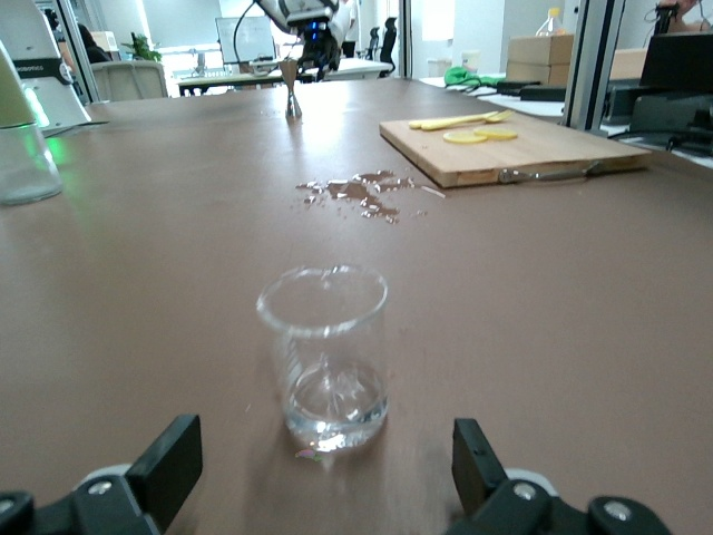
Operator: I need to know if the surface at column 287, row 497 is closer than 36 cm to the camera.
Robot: yes
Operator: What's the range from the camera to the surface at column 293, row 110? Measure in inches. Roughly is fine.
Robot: 38 in
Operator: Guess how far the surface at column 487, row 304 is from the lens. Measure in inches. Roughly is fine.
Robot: 10 in
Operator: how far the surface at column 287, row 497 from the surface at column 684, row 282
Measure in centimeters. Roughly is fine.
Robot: 26 cm
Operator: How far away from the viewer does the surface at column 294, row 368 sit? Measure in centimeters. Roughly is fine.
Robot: 22 cm
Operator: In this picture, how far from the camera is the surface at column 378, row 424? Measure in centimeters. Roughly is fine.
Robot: 18 cm
